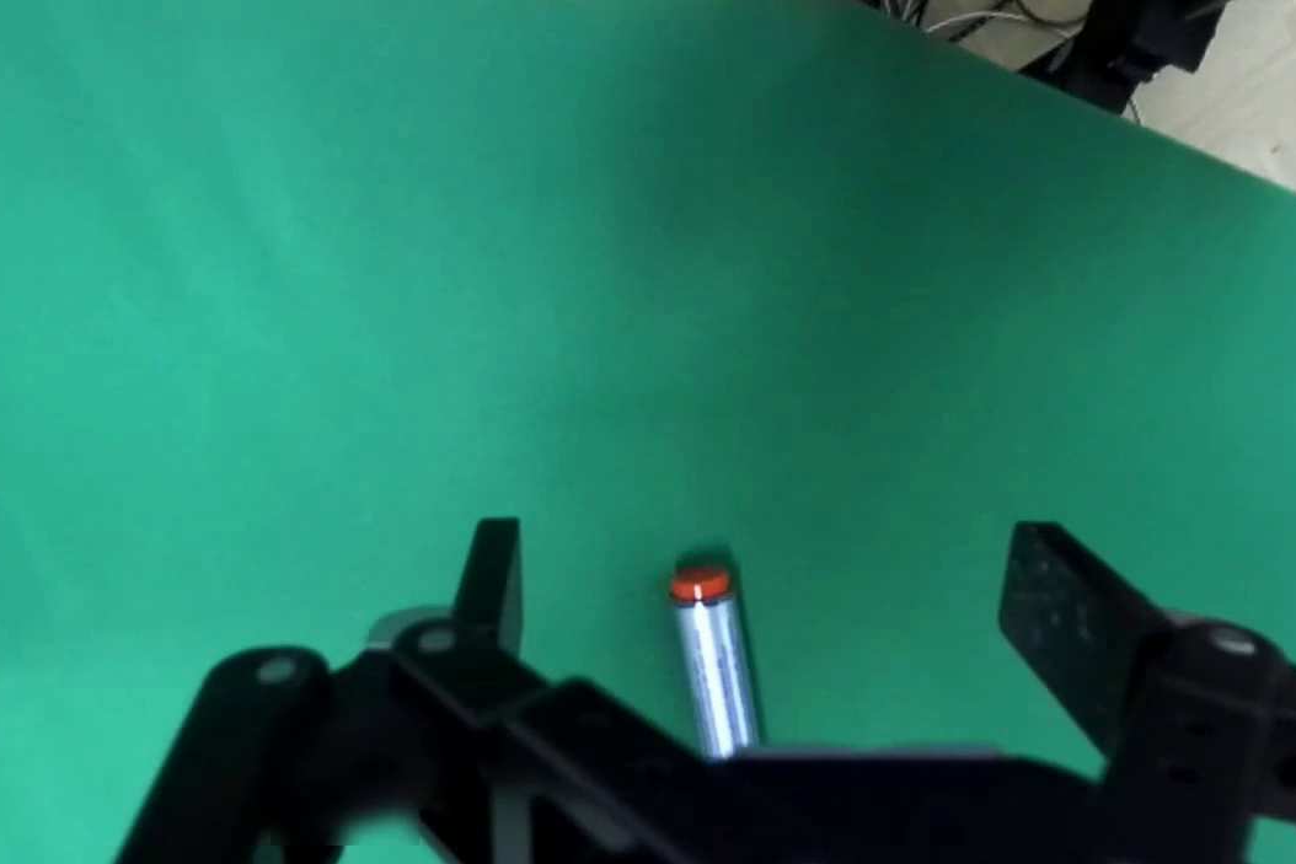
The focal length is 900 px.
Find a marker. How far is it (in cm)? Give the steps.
Location: (718, 677)
Edge pixels: (684, 658), (747, 647)
Apparent size = √((747 - 684)² + (658 - 647)²) = 64 px
True size ≈ 1.9 cm
Depth = focal length · true size / apparent size = 900 · 1.9 / 64 = 26.7 cm
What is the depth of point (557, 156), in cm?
26.0
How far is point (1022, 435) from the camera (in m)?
0.269
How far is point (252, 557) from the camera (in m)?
0.276
